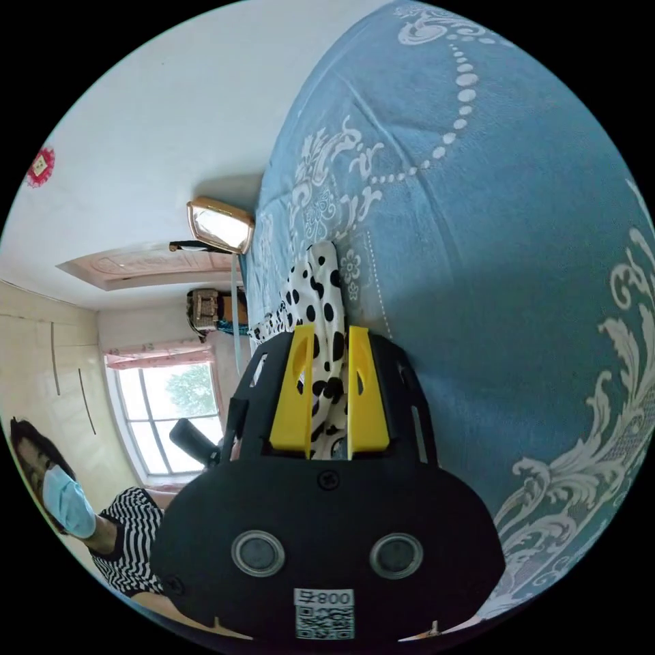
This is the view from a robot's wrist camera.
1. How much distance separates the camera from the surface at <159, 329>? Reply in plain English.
Estimated at 2.71 m.
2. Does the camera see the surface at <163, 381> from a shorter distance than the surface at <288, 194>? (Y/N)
N
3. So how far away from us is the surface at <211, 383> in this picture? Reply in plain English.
It's 3.37 m away.
